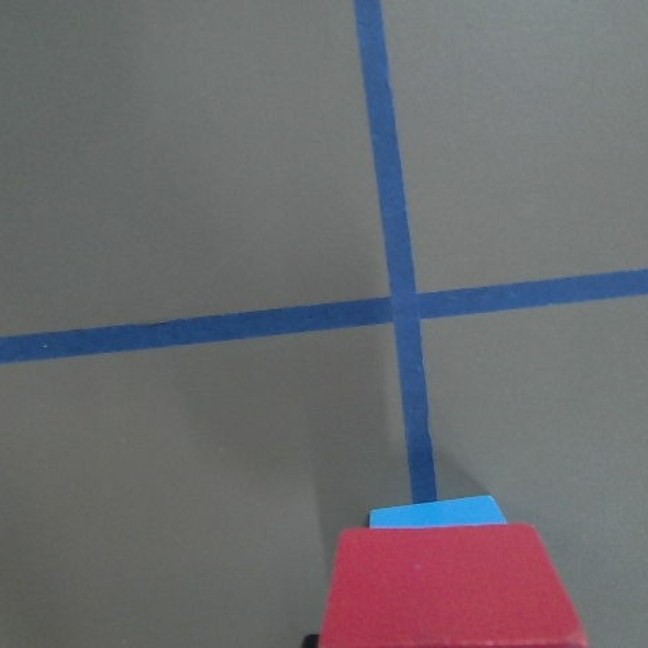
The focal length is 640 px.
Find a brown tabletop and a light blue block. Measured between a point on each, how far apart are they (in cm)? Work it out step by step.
Brown tabletop: pixel (164, 154), depth ≈ 24.0 cm
Light blue block: pixel (435, 512), depth ≈ 24.3 cm
Offset across the image ≈ 17.0 cm
Depth offset = 24.3 - 24.0 = 0.3 cm
Total distance = √(offset across the image² + depth offset²) = √(17.0² + 0.3²) = 17.0 cm
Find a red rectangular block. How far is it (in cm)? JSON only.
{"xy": [448, 588], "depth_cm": 14.0}
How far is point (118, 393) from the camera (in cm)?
24.5
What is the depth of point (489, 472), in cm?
25.2
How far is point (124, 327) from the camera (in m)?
0.24
